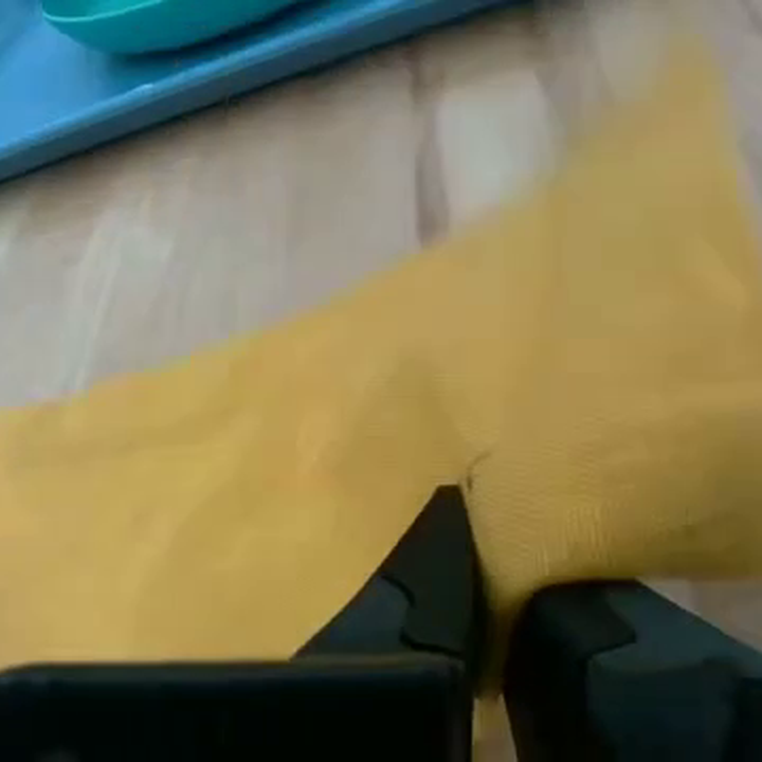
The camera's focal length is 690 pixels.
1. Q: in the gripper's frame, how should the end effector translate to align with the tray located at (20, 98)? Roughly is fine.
Left 0.25 meters; up 0.08 meters.
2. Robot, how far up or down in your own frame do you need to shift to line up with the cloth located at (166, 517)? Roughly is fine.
Down 0.03 meters.
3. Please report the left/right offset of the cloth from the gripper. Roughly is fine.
Left 0.07 meters.
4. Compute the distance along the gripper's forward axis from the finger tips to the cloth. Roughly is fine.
0.05 meters.
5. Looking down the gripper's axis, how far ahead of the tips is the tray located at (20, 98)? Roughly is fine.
0.36 meters.
